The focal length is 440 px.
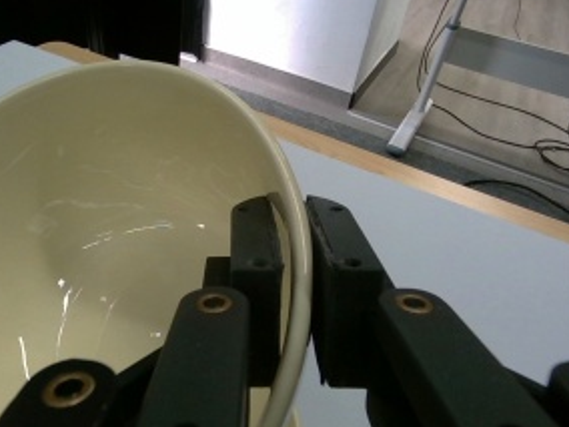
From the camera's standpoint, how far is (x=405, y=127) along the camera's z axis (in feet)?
5.93

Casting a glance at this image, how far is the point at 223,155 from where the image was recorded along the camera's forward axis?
0.452ft

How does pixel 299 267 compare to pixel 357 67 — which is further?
pixel 357 67

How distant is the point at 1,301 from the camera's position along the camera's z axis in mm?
153

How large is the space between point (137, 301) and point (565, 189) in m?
1.94

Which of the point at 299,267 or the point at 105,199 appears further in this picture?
the point at 105,199

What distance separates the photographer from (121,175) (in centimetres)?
16.2

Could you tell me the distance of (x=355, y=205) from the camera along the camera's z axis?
42.0cm

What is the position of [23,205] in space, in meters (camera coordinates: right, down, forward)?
(-0.098, -0.003, 0.155)

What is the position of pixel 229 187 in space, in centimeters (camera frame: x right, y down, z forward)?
(-1.9, -0.9, 14.6)

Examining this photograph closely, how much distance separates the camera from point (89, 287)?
168mm

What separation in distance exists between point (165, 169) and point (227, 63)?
2040mm

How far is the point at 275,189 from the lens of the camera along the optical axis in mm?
98

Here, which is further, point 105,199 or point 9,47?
point 9,47

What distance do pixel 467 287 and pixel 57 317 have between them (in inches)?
12.24

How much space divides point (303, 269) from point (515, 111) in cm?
240.0

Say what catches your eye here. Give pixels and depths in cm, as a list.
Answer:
- bowl [55,269]: 16.4 cm

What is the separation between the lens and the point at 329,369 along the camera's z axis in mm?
76
